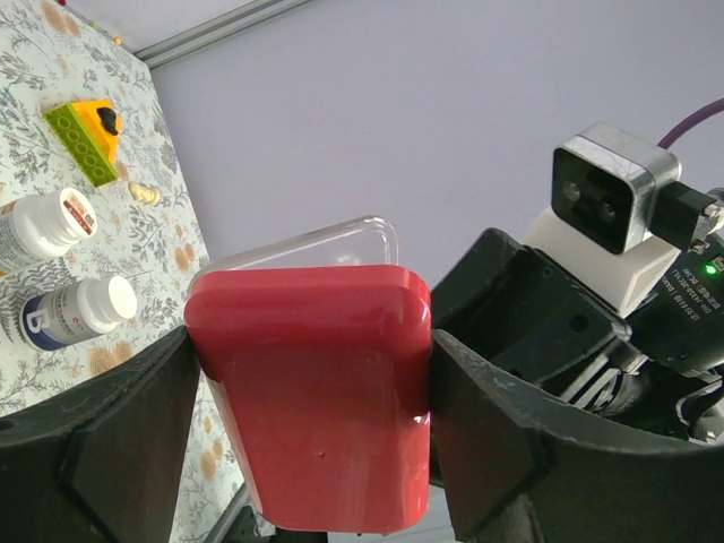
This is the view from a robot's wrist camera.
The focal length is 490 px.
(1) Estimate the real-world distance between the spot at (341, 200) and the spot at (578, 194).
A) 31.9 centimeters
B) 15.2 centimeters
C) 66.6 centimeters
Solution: C) 66.6 centimeters
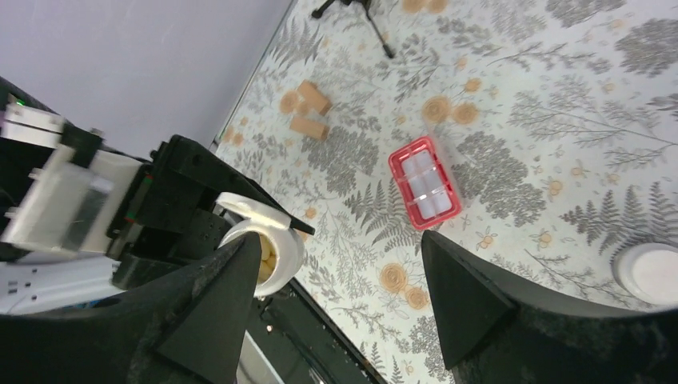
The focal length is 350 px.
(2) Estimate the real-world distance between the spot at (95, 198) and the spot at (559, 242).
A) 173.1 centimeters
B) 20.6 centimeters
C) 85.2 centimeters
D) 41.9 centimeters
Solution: D) 41.9 centimeters
